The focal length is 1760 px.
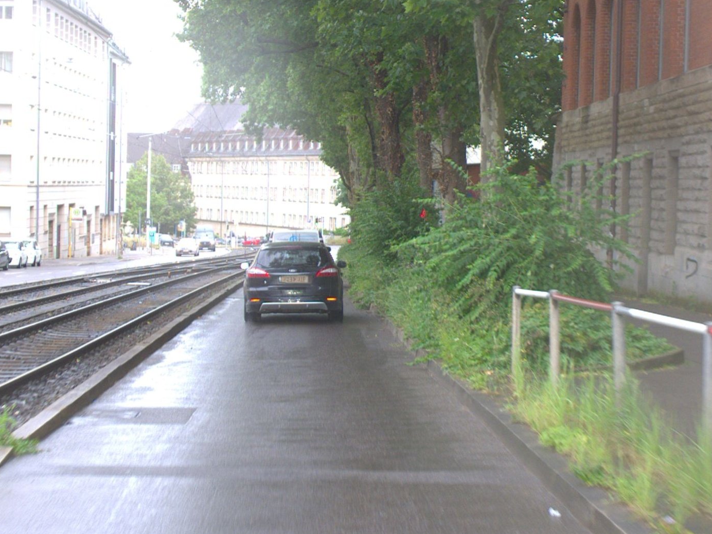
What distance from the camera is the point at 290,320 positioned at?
102 feet

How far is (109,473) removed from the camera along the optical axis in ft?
37.3

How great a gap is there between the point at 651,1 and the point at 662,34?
2.87 m

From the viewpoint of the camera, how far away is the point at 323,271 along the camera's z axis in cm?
3093

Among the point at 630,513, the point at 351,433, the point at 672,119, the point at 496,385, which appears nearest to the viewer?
the point at 630,513

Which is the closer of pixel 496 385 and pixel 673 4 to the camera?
pixel 496 385

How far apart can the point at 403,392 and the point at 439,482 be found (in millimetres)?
6380

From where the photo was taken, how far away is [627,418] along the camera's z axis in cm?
1128

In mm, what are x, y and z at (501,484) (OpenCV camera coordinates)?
(922, 1364, 11161)

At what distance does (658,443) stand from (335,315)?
69.0 feet

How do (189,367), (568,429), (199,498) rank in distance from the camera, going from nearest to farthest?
(199,498) → (568,429) → (189,367)

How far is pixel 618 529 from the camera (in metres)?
8.96

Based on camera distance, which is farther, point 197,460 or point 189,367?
point 189,367

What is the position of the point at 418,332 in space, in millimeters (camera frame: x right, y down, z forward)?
(878, 914, 24790)

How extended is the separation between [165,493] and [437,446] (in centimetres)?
296

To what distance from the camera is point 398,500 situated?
1060 cm

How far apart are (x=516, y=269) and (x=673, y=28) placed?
17680 mm

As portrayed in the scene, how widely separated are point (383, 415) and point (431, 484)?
3981 mm

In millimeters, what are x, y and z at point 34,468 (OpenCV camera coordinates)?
(-2140, 1334, 11713)

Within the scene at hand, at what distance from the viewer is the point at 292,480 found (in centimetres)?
1130

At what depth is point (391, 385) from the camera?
59.4 feet

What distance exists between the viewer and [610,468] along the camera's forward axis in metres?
10.00

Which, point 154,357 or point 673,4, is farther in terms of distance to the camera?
point 673,4
